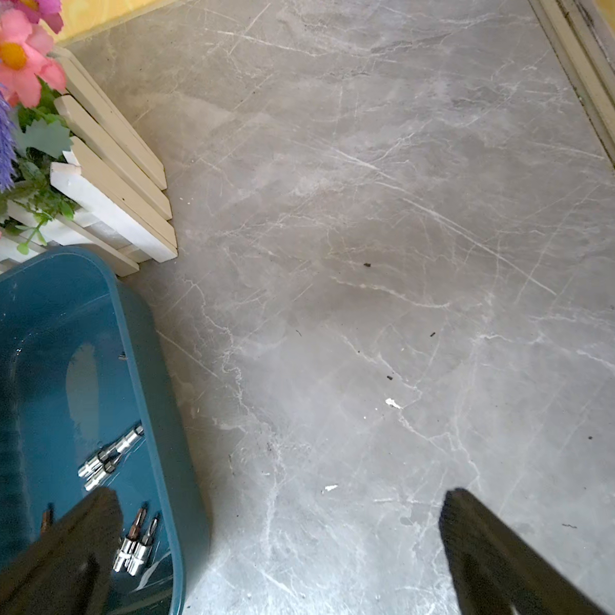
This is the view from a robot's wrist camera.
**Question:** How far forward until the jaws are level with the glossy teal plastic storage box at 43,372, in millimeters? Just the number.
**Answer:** 180

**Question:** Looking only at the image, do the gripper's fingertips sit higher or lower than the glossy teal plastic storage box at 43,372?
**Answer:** lower

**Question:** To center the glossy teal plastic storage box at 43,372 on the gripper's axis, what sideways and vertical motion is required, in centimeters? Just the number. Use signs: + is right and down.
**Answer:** (-20.2, 9.2)

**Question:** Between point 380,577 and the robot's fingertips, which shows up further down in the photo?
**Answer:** point 380,577

